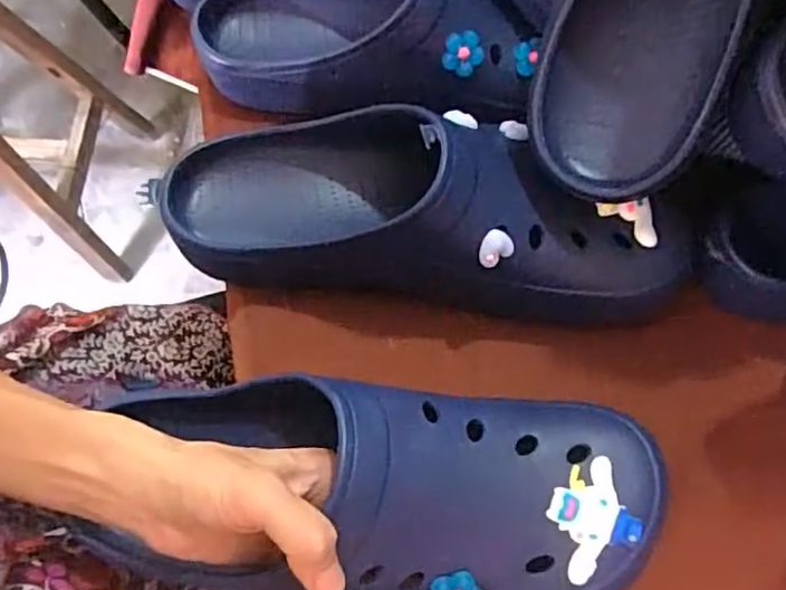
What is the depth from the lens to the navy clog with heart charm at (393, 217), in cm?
38.3
